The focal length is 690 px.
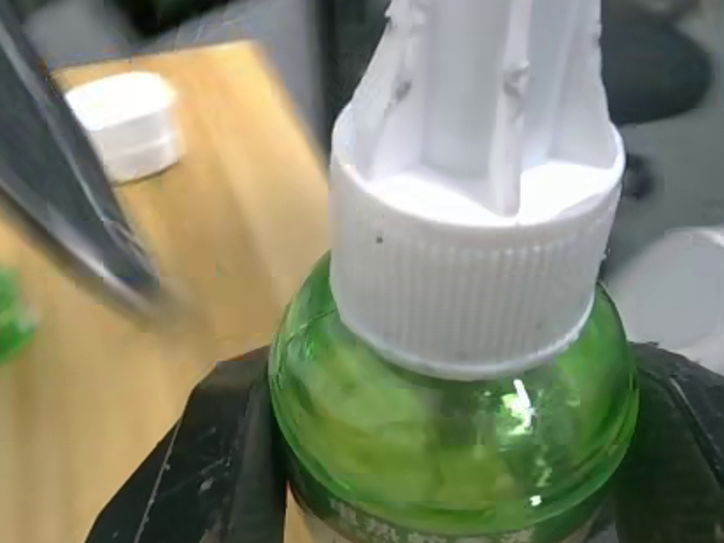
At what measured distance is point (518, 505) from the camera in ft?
0.213

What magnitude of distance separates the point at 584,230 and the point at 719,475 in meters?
0.026

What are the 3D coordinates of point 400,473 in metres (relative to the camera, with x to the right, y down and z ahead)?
(0.004, 0.019, 0.065)

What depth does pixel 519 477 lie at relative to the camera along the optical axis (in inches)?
2.54

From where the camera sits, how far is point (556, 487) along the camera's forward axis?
6.6cm

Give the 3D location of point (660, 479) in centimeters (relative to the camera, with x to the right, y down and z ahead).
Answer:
(3.1, 2.2, 7.0)

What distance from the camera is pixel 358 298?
2.47 inches

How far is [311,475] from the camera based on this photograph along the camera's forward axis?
0.071 meters

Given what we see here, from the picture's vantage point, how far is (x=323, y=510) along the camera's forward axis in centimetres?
7.2

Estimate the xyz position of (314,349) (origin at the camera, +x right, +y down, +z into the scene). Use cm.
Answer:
(-0.5, 0.8, 7.1)

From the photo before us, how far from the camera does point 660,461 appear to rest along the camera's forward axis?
7.0cm

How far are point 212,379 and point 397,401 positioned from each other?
0.078 ft

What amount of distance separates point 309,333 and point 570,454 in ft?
0.095

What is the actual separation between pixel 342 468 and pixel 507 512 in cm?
1.7

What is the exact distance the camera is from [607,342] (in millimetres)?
71

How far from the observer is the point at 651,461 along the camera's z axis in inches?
2.81

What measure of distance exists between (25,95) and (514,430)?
62 millimetres

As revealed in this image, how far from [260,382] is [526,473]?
3.0cm
